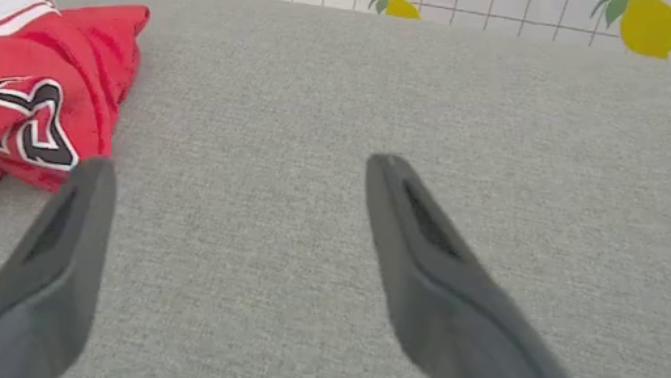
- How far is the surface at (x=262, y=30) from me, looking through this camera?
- Around 43.2 centimetres
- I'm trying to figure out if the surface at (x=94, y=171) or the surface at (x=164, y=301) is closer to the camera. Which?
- The surface at (x=94, y=171)
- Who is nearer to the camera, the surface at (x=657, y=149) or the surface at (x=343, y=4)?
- The surface at (x=657, y=149)
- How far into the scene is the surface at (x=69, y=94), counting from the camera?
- Around 26.4 centimetres
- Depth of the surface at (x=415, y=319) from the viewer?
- Around 8.8 centimetres
